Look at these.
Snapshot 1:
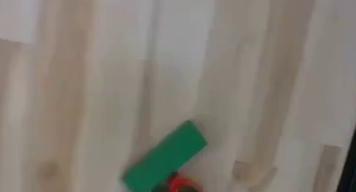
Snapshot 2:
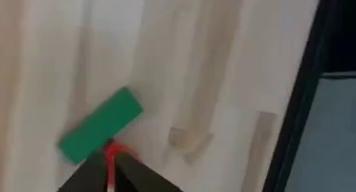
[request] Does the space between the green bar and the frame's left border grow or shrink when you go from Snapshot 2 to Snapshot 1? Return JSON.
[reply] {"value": "grow"}
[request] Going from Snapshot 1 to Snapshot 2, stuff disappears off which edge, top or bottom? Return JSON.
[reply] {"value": "top"}
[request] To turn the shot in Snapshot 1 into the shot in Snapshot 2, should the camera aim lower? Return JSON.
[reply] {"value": "yes"}
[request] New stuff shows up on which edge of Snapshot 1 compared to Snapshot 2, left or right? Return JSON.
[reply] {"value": "left"}
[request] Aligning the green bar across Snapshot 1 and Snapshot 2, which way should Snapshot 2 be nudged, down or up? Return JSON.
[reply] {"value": "down"}
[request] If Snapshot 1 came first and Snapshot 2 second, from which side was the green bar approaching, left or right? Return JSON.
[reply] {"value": "right"}
